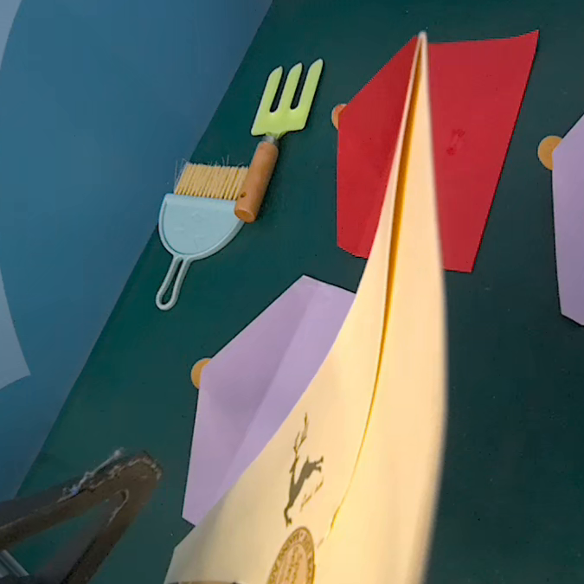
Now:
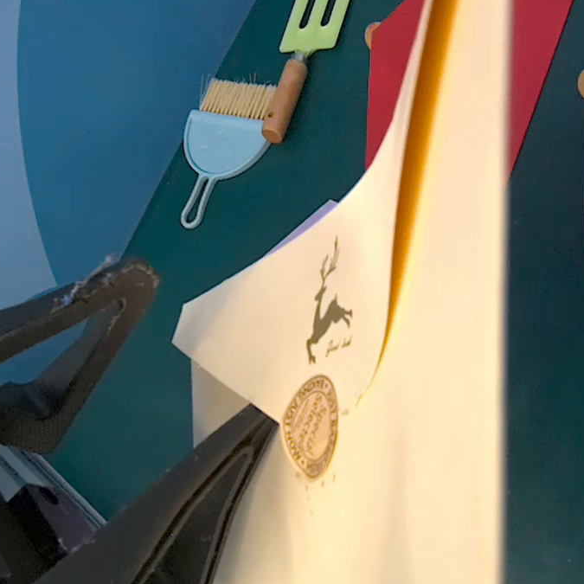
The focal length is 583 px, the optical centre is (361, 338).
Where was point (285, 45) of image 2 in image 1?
[257, 128]
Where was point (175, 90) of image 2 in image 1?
[150, 172]
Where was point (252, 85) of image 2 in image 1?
[225, 167]
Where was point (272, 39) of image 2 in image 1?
[244, 122]
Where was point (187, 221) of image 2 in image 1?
[162, 303]
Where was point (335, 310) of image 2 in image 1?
moved
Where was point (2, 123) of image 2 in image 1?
out of view
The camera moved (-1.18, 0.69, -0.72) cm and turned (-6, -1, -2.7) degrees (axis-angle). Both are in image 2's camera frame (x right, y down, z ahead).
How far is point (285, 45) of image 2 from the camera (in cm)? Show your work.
Same point in image 1: (257, 128)
Lens distortion: small, but non-square pixels can throw off triangulation
Depth ≈ 62.1 cm
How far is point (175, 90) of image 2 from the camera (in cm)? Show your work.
Same point in image 1: (150, 172)
Lens distortion: small, but non-square pixels can throw off triangulation
Depth ≈ 64.9 cm
